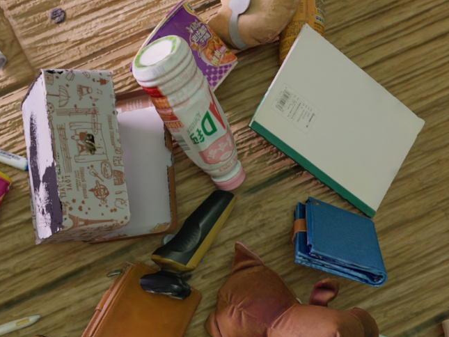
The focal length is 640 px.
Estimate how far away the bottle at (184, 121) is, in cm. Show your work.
Opposite edges: (152, 41), (232, 190)
Actual size ≈ 19.6 cm
Size in the image = √((232 − 152)² + (190 − 41)²) = 169 px
Distance = focal length × actual size ÷ size in the image = 640 × 19.6 ÷ 169 = 74.2 cm
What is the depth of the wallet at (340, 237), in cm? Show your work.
Opposite edges: (292, 235), (384, 263)
Actual size ≈ 11.3 cm
Size in the image = √((384 − 292)² + (263 − 235)²) = 96 px
Distance = focal length × actual size ÷ size in the image = 640 × 11.3 ÷ 96 = 75.3 cm
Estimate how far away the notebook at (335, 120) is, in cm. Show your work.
Opposite edges: (276, 72), (400, 167)
Actual size ≈ 19.3 cm
Size in the image = √((400 − 276)² + (167 − 72)²) = 156 px
Distance = focal length × actual size ÷ size in the image = 640 × 19.3 ÷ 156 = 79.2 cm
